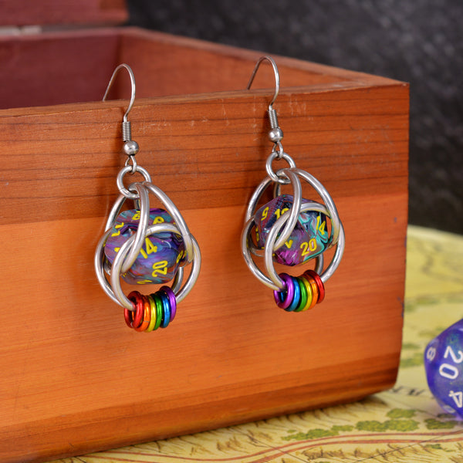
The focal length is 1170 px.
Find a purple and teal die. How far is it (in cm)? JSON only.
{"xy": [151, 251], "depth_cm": 22.5}
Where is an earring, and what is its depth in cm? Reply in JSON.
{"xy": [145, 245], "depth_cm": 22.5}
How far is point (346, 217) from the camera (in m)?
0.261
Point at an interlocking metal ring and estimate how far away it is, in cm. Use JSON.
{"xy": [139, 240], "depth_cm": 21.9}
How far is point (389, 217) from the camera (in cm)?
26.6
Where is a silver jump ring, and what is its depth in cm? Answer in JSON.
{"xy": [122, 257], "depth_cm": 22.1}
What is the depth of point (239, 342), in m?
0.256
